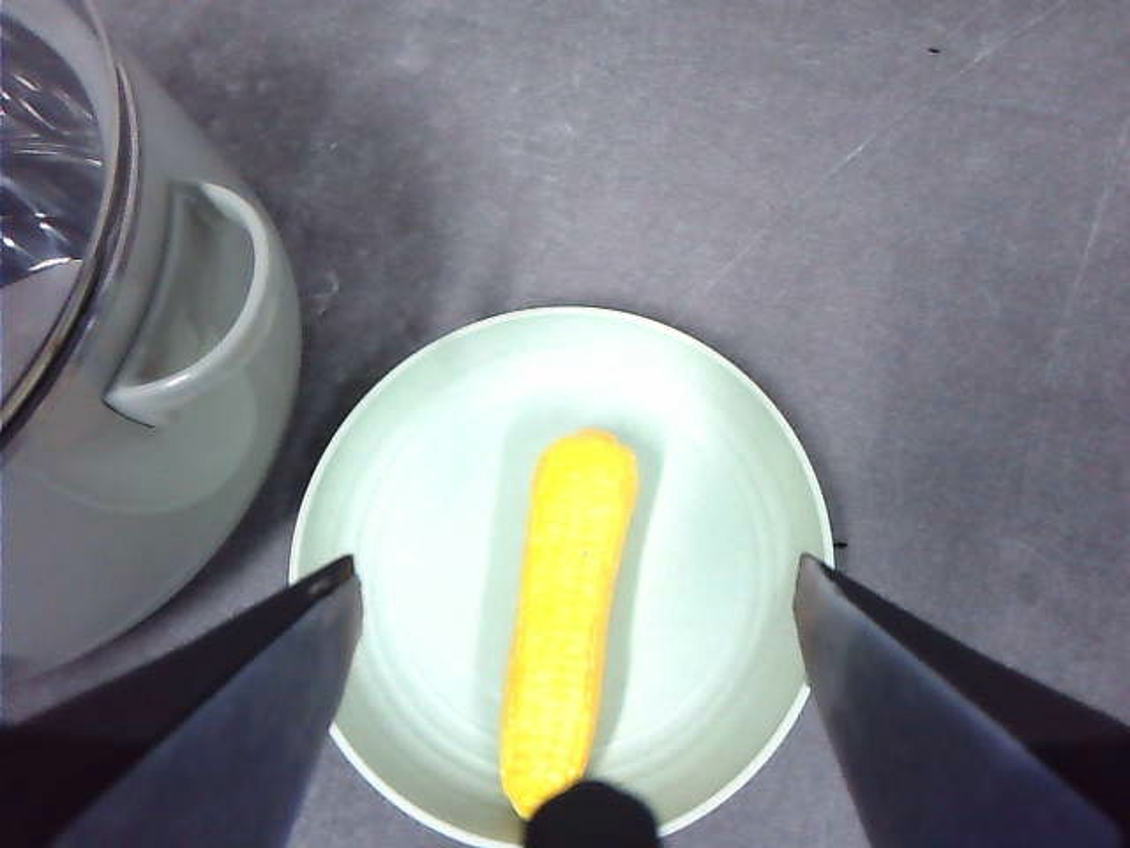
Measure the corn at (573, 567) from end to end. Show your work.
Physical span ≈ 12.8 cm
Endpoints: (541, 803), (592, 430)
Span in pixels = √((592 - 541)² + (803 - 430)²) = 376 px
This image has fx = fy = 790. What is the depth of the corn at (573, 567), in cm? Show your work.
Depth = focal length × physical span / span in pixels = 790 × 12.8 / 376 = 26.9 cm
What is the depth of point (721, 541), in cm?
31.3
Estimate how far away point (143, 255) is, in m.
0.23
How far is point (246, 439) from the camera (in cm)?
28.7
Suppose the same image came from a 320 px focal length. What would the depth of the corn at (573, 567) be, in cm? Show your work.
Depth = focal length × physical span / span in pixels = 320 × 12.8 / 376 = 10.9 cm
